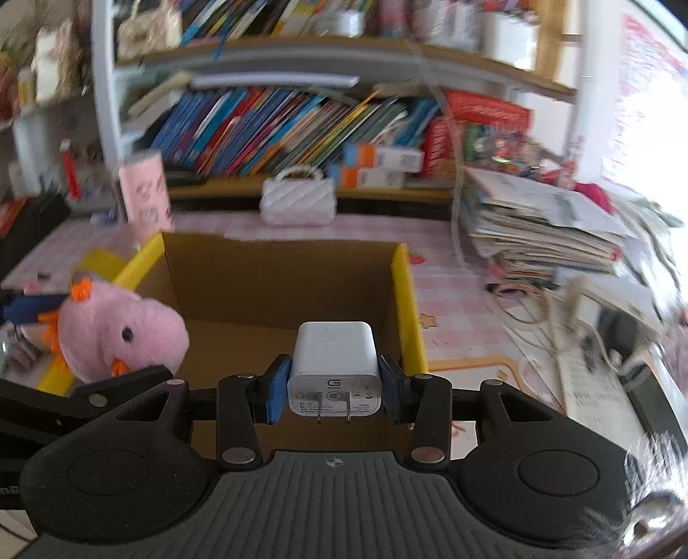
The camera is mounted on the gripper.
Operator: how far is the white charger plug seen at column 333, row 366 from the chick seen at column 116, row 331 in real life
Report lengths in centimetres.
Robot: around 10.0 centimetres
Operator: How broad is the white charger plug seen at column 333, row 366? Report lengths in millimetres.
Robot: around 34 millimetres
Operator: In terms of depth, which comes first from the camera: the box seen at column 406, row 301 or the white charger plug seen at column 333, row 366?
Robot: the white charger plug
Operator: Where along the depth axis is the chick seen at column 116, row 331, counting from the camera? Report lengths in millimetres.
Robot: around 123 millimetres
